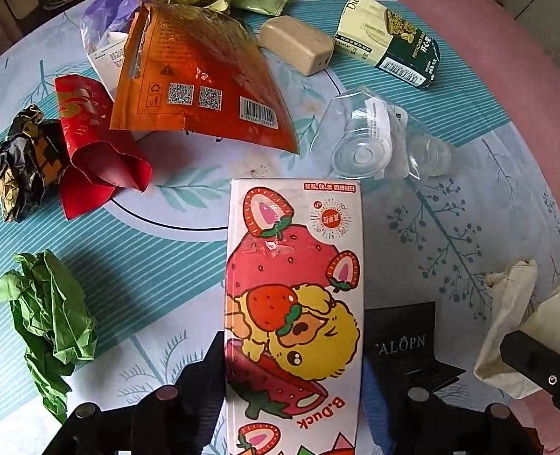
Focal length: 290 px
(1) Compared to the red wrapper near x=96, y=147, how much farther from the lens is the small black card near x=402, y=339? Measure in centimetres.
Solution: By about 3.0 cm.
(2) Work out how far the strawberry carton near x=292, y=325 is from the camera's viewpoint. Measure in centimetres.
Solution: Around 9.7 cm.
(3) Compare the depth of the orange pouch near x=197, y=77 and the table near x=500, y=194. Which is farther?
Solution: The table lies farther out.
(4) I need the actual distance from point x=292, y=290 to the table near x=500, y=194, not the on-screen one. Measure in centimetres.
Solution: 24.3 cm or so.
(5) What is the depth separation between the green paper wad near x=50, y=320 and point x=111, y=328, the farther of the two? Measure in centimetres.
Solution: The gap is 3.7 cm.
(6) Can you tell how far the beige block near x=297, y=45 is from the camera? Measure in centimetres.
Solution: 19.1 cm or so.
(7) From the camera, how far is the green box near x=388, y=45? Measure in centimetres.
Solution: Roughly 20.1 cm.
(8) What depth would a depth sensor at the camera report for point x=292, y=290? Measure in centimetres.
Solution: Looks like 10.0 cm.
